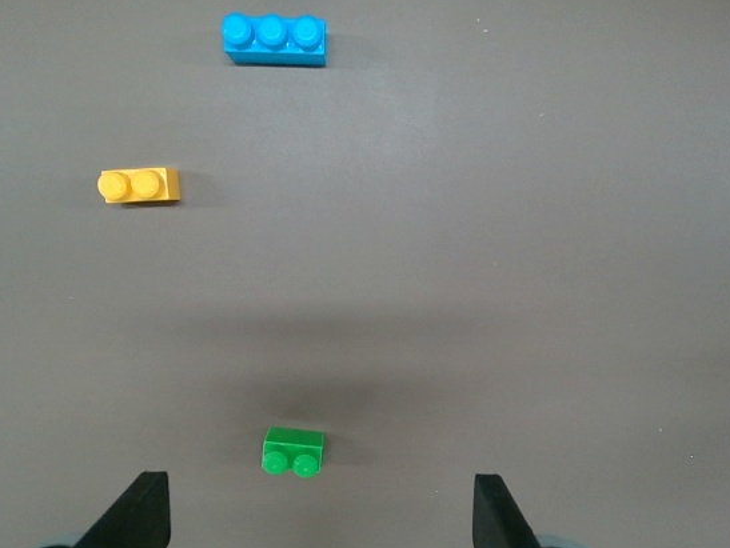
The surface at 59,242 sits 54cm from the camera.
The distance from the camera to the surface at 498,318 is 57cm.
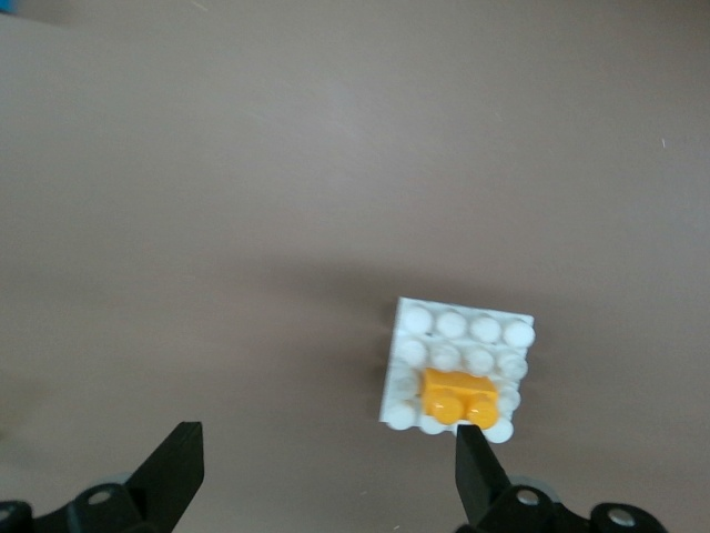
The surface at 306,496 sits 45cm from the camera.
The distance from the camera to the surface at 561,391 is 43cm.
